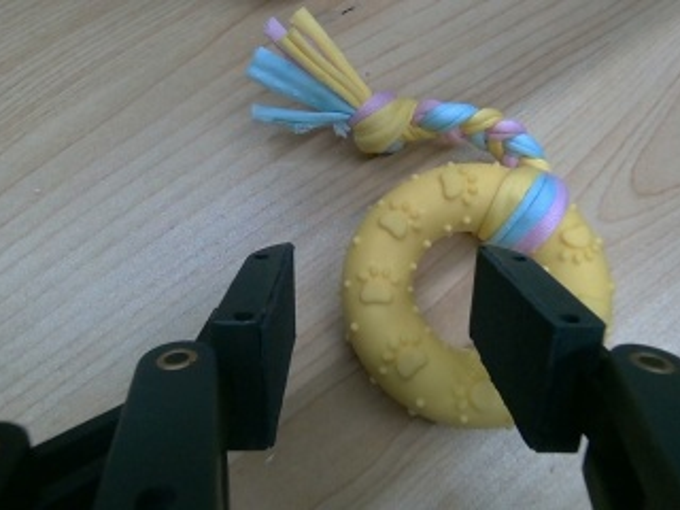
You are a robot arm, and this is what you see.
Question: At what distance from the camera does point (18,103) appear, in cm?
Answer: 14.8 cm

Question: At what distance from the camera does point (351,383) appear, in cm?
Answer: 12.7 cm

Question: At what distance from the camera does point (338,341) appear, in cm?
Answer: 13.0 cm

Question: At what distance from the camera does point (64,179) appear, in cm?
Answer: 14.1 cm

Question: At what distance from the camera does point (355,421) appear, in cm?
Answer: 12.4 cm

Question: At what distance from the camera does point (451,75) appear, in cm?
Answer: 15.5 cm

